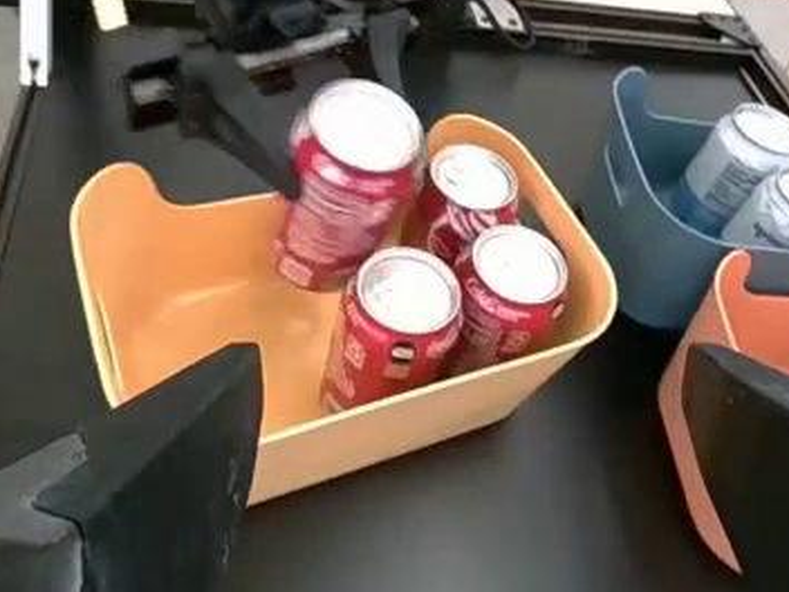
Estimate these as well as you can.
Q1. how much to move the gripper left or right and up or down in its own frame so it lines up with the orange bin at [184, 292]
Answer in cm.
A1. It's 15.7 cm left and 14.1 cm down in the gripper's frame.

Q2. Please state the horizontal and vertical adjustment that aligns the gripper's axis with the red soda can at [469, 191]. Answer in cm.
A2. Go 2.7 cm right and 6.3 cm down.

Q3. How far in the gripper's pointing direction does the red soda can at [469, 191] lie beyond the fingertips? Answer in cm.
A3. Something like 32.0 cm.

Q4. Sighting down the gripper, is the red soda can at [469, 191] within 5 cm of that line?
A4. nope

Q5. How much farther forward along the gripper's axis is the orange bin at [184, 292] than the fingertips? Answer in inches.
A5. About 13.7 in along the axis.

